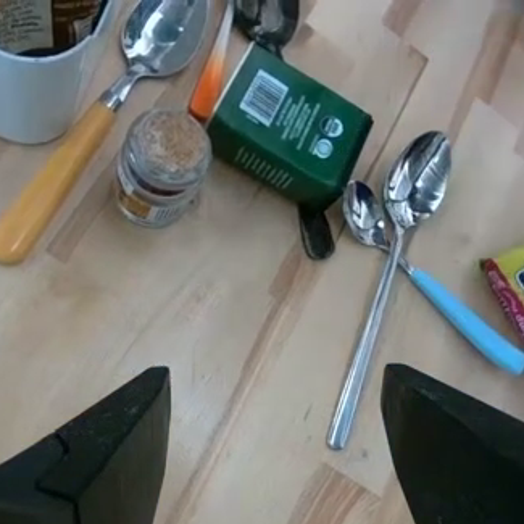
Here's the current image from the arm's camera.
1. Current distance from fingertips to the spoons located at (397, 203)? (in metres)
0.236
